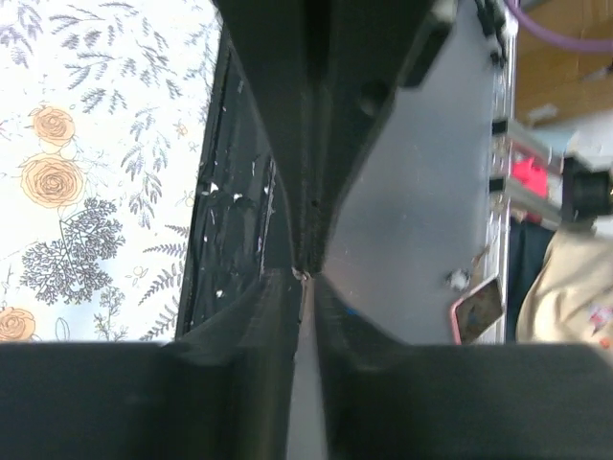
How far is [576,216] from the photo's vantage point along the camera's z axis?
0.793 metres

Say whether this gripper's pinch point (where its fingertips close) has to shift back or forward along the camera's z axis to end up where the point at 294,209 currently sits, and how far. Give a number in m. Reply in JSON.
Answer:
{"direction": "back", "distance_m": 0.022}

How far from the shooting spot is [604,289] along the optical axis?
2.558 feet

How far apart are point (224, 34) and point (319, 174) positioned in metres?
0.310

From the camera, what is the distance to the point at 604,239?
810mm

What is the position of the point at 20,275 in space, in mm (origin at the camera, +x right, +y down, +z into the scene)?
(-195, 29, 260)

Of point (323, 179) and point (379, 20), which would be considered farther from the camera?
point (323, 179)

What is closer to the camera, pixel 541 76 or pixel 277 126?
pixel 277 126

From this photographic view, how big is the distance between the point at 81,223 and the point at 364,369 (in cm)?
29.7

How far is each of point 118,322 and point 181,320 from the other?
0.169 feet

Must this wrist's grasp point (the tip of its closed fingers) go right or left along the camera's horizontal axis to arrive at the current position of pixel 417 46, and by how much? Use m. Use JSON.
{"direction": "right", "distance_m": 0.027}

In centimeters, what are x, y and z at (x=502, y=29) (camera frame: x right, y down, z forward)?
(36.3, -36.4, 66.2)

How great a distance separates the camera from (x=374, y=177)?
478 mm

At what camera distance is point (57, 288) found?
0.894ft

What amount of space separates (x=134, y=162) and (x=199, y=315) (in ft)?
0.470

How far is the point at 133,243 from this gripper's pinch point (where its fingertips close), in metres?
0.205

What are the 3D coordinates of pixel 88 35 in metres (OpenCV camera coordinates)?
(-0.165, -0.154, 0.291)

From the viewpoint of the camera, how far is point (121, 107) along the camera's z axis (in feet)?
0.993

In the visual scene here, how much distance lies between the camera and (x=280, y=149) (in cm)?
11.2

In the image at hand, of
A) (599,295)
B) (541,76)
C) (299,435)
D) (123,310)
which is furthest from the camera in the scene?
(541,76)

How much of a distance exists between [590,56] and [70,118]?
6.861ft

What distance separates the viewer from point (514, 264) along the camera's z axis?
2.771 feet

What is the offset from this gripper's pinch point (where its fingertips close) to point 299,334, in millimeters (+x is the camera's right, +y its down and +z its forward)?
(2, 90, 251)

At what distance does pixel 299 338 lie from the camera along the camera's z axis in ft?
1.312

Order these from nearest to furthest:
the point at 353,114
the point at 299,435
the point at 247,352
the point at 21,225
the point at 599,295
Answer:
the point at 247,352 → the point at 353,114 → the point at 21,225 → the point at 299,435 → the point at 599,295

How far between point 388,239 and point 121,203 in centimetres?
32.2

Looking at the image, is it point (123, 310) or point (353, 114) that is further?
point (123, 310)
